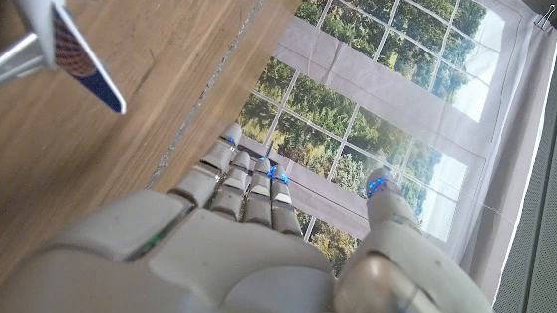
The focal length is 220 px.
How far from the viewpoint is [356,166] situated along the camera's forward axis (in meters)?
0.613

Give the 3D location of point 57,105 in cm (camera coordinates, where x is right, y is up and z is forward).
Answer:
(-12.1, 2.5, 13.1)

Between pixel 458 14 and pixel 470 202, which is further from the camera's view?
pixel 458 14

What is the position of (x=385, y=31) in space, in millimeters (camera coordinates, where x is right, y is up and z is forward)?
(339, 365, 710)

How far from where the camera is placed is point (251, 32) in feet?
1.265

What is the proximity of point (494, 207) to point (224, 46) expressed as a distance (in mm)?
841

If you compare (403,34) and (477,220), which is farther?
(403,34)

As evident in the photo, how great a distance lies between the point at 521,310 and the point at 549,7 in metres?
1.072

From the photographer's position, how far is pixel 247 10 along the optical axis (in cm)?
32.8

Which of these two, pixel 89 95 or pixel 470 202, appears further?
pixel 470 202

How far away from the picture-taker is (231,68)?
0.377 meters

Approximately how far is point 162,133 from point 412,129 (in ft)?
2.202

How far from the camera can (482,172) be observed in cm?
65.9

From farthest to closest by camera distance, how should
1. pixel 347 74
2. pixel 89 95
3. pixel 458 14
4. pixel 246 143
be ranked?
1. pixel 458 14
2. pixel 347 74
3. pixel 246 143
4. pixel 89 95

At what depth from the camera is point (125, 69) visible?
0.546 feet

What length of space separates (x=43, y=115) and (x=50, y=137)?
1.4 centimetres

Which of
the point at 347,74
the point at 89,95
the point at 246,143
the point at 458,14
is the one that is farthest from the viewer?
the point at 458,14

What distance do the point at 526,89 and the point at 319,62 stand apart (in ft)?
2.453

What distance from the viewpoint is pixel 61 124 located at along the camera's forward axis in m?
0.138

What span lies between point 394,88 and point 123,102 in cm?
73.2

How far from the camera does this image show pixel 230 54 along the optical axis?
0.344 meters

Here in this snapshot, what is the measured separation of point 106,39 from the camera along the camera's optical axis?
14.2cm

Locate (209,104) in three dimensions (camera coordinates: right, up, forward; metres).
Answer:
(-0.107, 0.074, 0.359)
